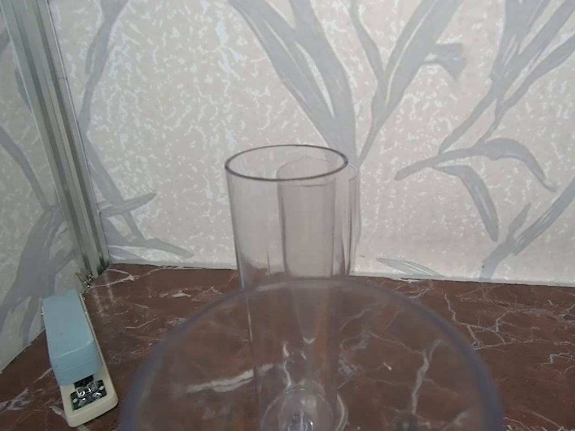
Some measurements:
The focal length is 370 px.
Which has more distance from the camera: the point at (397, 2) or the point at (372, 178)? Answer: the point at (372, 178)
Tell me the distance from the camera to the point at (189, 297). Roughly is fine. Answer: about 48 centimeters
If I'm looking through this camera, how far away is the point at (229, 112)? Roughly is fine. Answer: about 50 centimeters
From the viewpoint of this shot, is the point at (147, 120) under 20 centimeters away? Answer: no
Taking depth into account, what's the distance between the point at (147, 120) and the point at (229, 112)? Roughly is fine. Answer: about 11 centimeters
